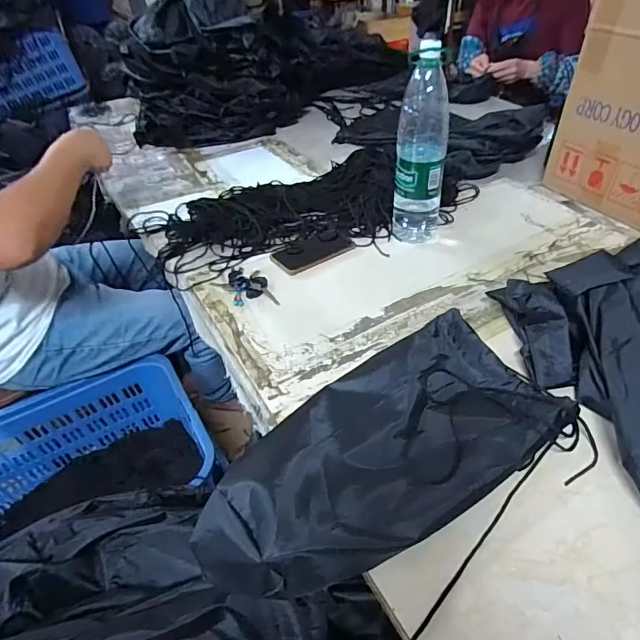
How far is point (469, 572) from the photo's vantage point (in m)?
0.41

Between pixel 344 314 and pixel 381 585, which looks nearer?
pixel 381 585

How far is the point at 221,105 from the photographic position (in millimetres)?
1265

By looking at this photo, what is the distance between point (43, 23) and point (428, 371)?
7.626 feet

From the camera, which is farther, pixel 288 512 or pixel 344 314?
pixel 344 314

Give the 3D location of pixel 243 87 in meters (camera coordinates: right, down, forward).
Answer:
(-0.194, -0.610, 1.259)

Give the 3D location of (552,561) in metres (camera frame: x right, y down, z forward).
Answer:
(0.243, 0.253, 0.410)

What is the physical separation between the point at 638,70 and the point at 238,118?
950 millimetres

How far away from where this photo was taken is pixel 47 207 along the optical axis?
0.76 metres

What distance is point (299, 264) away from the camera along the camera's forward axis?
2.743 ft

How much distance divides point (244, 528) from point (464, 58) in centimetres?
180.8

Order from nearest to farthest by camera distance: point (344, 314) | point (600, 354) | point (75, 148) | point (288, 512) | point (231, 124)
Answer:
1. point (288, 512)
2. point (600, 354)
3. point (344, 314)
4. point (75, 148)
5. point (231, 124)

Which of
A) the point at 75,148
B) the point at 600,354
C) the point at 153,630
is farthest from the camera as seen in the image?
the point at 75,148

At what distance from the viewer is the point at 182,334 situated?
1.09 meters

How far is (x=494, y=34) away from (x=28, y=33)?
184.7 cm

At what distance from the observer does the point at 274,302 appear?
30.04 inches

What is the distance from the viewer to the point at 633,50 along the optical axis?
779 mm

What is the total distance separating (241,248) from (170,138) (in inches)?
21.59

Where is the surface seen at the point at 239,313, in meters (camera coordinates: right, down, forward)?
(-0.129, -0.005, 0.748)

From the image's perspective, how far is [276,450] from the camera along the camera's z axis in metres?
0.47

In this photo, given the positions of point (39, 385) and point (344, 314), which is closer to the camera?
point (344, 314)

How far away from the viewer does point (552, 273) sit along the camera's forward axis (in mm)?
665

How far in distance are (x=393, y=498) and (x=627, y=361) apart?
1.157ft
